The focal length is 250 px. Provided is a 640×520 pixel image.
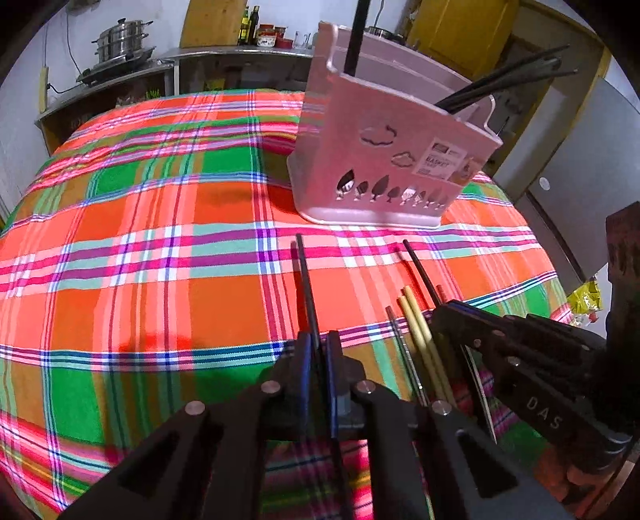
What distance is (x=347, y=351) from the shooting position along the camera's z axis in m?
0.13

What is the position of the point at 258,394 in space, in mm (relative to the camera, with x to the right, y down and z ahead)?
(-19, 40, 74)

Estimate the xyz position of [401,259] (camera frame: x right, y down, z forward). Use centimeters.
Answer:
(6.5, -1.2, 18.0)

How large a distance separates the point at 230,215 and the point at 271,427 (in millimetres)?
139

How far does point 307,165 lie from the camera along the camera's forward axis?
162 mm

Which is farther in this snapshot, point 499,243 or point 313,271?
point 499,243

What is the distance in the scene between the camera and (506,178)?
2.04 m

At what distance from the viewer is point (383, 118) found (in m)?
0.12

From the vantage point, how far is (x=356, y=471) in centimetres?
9.7

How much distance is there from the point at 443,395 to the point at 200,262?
17.2 centimetres

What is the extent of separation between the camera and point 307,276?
0.15 metres

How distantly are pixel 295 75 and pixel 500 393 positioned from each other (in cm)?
159.3

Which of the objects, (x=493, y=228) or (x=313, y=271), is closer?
(x=313, y=271)

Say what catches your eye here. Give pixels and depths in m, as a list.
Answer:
- basket [383, 167]: 0.150 m
- black chopstick [307, 293]: 0.142 m

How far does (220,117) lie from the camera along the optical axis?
0.27 m

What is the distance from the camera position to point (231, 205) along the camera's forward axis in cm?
16.6

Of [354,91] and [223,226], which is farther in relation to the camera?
[223,226]

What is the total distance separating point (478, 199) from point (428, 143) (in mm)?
209
